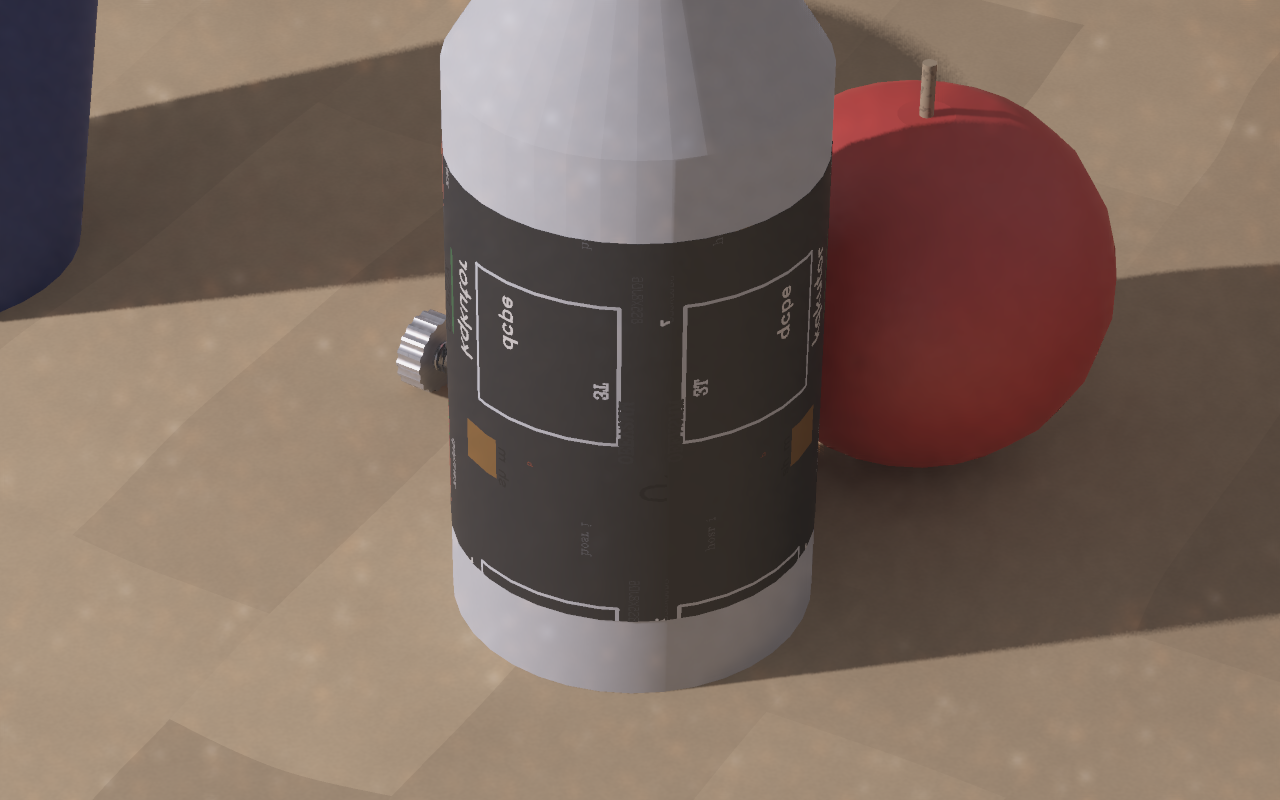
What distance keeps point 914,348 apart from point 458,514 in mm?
81

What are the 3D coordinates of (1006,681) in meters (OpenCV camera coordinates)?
(0.060, 0.046, 0.590)

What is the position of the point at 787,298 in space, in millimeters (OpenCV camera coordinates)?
(23, -16, 555)

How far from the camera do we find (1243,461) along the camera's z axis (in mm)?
641

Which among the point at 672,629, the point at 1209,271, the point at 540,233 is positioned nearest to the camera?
the point at 540,233

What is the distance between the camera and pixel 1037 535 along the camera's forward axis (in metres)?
0.622

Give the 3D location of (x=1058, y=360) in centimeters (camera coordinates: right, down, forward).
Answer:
(7.1, -0.7, 61.0)

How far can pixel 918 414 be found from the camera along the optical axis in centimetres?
60.7

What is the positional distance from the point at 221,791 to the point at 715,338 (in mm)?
107

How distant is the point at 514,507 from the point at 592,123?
0.074 m

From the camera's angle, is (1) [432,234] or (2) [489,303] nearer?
(2) [489,303]

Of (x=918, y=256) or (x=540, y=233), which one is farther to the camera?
(x=918, y=256)

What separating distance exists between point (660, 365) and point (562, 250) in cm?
2.5

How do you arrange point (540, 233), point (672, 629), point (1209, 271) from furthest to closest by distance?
point (1209, 271) > point (672, 629) > point (540, 233)

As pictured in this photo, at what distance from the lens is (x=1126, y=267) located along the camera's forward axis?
69.3 centimetres

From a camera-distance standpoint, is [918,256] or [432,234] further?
[432,234]

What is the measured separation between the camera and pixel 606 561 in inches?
22.48

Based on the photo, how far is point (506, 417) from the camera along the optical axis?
56.4 cm

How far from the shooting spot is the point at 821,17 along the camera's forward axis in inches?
30.46

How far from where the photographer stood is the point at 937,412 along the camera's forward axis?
1.990ft

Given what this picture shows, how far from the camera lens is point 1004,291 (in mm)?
599

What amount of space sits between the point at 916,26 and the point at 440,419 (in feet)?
0.578

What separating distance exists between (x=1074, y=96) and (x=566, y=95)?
241 millimetres
